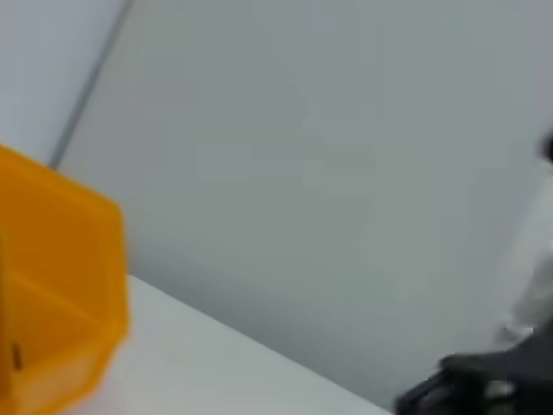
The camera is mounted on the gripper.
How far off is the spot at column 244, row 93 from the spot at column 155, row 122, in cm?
roughly 8.6 cm
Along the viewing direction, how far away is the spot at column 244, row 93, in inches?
roughly 34.4 in
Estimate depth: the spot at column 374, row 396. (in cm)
roughly 88.7 cm
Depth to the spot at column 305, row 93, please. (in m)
roughly 0.865 m
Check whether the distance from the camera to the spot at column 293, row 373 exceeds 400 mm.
yes
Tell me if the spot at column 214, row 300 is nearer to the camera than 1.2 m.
yes
